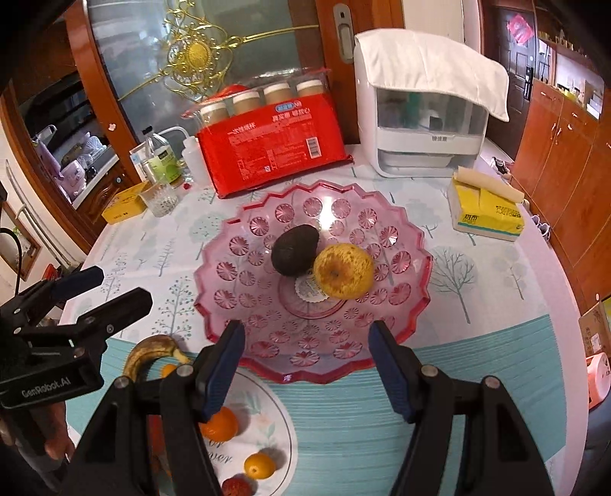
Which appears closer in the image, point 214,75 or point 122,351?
point 122,351

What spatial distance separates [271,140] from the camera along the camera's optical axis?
1.311 feet

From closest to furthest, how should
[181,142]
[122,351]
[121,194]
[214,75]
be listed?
[122,351] < [214,75] < [181,142] < [121,194]

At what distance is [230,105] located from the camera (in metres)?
0.36

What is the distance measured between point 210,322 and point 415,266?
0.23 meters

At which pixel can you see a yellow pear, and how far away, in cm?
(344, 270), 25.1 cm

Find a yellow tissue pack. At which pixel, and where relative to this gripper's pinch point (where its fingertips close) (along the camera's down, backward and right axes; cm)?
[485, 212], offset (-11.5, -15.0, 27.8)

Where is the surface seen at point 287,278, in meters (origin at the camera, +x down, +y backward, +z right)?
(0.022, -0.321, -0.026)

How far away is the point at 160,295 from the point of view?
34.2 centimetres

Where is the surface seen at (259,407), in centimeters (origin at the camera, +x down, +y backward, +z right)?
(16.6, -22.6, -5.3)

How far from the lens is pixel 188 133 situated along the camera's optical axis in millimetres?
434

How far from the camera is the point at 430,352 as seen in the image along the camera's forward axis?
0.23m

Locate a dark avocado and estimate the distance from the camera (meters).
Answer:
(295, 249), 0.289 meters

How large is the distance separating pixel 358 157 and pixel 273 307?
15.48 inches

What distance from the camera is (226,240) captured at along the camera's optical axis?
12.08 inches

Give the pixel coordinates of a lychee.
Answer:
(237, 487)

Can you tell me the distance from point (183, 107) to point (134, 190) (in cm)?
28.0

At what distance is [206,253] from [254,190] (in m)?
0.23

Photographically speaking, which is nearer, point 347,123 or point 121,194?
point 347,123

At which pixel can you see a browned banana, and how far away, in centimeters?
(145, 357), 25.1 centimeters

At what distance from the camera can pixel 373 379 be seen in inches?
8.98

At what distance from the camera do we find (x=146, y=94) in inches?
16.14

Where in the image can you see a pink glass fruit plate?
(405, 313)
